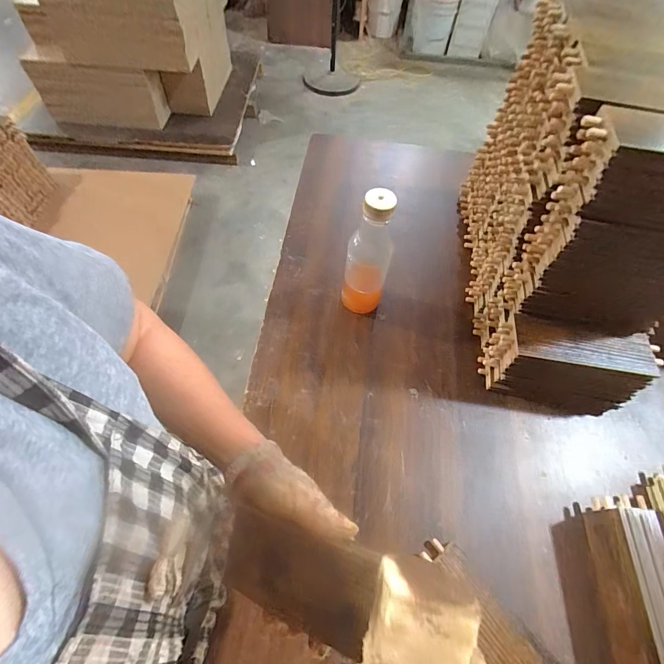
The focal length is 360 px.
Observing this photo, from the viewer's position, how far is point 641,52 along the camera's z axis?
0.412 meters

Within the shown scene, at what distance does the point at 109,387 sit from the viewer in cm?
23.4

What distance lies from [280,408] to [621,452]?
18.72 inches

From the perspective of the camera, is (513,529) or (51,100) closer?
(513,529)

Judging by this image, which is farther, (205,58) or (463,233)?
(205,58)

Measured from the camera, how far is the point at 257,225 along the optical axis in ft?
5.810

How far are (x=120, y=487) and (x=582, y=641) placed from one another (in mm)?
498

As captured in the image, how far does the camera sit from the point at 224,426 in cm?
35.0

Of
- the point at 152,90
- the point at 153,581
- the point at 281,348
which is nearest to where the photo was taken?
the point at 153,581

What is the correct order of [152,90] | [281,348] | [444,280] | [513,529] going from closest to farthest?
[513,529] → [281,348] → [444,280] → [152,90]

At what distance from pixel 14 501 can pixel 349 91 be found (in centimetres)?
255.4

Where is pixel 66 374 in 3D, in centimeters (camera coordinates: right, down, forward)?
(-15.4, 2.5, 21.2)

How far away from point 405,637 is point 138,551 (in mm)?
156

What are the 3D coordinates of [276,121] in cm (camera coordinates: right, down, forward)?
(-31.7, -122.1, 210.5)

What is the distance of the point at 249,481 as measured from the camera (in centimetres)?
32.0

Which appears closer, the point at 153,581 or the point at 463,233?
the point at 153,581

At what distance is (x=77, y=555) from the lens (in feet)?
0.586

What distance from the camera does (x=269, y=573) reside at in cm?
28.5

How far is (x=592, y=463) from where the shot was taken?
48.4cm

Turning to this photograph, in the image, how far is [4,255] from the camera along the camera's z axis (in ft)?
0.658

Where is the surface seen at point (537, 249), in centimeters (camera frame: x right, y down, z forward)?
(24.5, -9.8, 42.9)

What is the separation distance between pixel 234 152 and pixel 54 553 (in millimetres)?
2187

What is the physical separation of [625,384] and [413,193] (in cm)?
50.3
